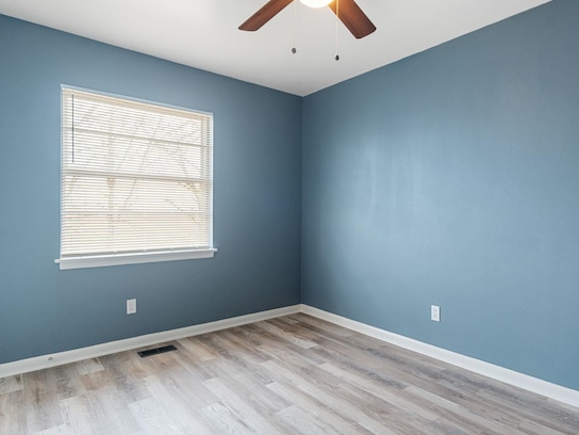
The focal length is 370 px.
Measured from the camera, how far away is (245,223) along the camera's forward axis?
390 centimetres

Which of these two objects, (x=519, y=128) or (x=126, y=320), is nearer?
(x=519, y=128)

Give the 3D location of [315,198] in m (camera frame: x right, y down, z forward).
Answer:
(0.30, -0.21, 4.18)

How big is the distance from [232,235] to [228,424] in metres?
2.02

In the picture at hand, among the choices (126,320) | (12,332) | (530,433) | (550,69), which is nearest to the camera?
(530,433)

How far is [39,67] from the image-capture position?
2772mm

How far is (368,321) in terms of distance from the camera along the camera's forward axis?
3553mm

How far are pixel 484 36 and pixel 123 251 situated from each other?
3.34m

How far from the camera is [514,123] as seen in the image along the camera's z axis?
2.48m

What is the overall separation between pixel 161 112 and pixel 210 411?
2.51m

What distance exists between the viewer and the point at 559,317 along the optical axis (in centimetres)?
227

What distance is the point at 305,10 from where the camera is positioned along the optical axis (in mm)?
2456

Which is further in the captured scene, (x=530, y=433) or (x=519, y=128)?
(x=519, y=128)

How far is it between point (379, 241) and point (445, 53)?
169cm

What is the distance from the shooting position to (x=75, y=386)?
252 cm

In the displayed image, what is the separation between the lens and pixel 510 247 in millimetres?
2503

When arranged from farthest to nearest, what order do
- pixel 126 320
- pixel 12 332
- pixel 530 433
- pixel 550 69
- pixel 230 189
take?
pixel 230 189 → pixel 126 320 → pixel 12 332 → pixel 550 69 → pixel 530 433

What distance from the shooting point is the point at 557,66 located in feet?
7.44

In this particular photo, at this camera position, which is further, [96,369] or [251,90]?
[251,90]

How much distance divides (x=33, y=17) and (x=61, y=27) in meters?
0.17

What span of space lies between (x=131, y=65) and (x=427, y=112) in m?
2.54

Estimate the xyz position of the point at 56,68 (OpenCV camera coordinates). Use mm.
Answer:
(-1768, -1132, 2837)

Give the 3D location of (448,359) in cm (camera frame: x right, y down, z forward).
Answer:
(126, 112, 286)
